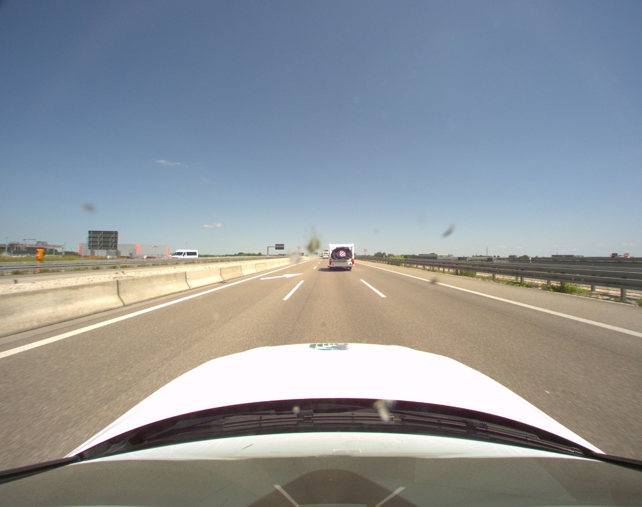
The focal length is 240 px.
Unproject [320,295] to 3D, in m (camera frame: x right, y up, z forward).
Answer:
(-0.19, -1.60, 8.88)

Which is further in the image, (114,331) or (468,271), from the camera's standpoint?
(468,271)

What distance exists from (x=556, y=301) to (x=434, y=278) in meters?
7.16

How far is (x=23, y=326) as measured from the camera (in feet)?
16.2

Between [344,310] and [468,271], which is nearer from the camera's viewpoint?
[344,310]

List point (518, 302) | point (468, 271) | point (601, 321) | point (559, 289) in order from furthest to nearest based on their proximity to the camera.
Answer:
point (468, 271)
point (559, 289)
point (518, 302)
point (601, 321)

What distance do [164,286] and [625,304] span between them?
15.3 meters

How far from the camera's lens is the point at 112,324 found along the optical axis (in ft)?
17.7

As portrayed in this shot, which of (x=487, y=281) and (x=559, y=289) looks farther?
(x=487, y=281)

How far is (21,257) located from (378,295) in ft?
164

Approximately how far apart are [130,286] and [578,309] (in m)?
13.2

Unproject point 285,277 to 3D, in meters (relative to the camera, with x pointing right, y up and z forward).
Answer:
(-2.80, -1.73, 16.76)

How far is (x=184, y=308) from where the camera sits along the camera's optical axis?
706cm

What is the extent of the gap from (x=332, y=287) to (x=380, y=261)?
3406cm

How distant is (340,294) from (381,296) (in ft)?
5.08

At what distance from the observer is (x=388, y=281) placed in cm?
1316

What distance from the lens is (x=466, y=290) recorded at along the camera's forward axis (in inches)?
394

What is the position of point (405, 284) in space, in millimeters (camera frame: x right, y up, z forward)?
(3994, -1587, 11978)

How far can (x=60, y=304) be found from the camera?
227 inches

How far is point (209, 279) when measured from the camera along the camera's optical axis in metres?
13.0

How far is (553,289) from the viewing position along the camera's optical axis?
9.76 m

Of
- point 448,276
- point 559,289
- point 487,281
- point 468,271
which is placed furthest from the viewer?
point 468,271

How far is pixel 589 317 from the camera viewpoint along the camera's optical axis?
5591mm
